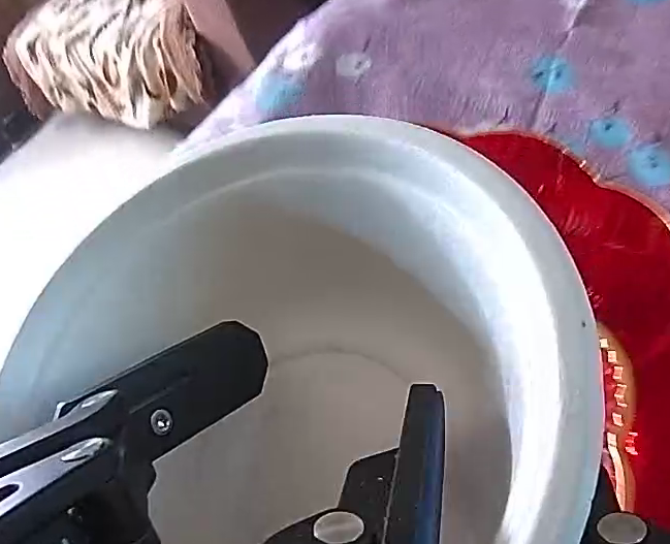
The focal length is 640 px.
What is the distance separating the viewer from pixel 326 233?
0.482 ft

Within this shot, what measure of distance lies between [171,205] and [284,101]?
0.186m

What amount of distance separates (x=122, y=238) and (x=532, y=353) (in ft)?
0.353

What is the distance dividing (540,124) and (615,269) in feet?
0.384

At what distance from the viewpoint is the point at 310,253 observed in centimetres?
15.1

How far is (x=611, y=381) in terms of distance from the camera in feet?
0.491

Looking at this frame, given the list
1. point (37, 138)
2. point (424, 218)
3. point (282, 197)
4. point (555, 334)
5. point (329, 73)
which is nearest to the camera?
point (555, 334)

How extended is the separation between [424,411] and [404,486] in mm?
21

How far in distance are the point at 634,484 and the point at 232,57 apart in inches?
56.14

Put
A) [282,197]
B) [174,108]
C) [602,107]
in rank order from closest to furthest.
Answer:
[282,197] < [602,107] < [174,108]

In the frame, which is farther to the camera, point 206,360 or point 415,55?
point 415,55

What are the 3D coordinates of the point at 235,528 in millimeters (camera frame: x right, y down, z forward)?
(-27, 64, 149)

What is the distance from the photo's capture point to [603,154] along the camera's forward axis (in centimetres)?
23.5

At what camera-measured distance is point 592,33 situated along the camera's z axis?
0.282 meters

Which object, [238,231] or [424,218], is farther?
[238,231]

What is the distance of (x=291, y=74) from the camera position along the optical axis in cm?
33.8

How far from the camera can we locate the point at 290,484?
152 millimetres

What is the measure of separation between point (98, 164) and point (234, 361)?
2.093 metres

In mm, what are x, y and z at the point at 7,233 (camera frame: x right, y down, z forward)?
(-1187, -118, 2059)

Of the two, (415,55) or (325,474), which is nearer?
(325,474)

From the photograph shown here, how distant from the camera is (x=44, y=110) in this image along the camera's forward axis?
2422mm

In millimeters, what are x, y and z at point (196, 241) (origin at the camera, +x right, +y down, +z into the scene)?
(-35, -7, 157)

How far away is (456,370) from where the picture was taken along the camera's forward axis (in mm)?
131
